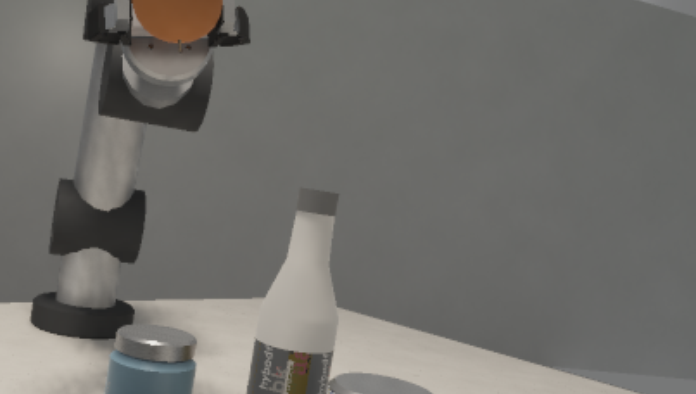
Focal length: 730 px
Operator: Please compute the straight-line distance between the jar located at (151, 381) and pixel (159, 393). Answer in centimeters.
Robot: 1.1
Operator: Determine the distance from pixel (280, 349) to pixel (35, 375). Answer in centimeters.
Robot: 34.2
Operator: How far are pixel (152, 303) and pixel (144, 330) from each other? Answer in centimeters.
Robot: 71.6
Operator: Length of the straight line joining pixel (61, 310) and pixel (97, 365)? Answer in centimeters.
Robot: 13.5
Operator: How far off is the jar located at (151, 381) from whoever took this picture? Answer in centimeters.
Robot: 49.8
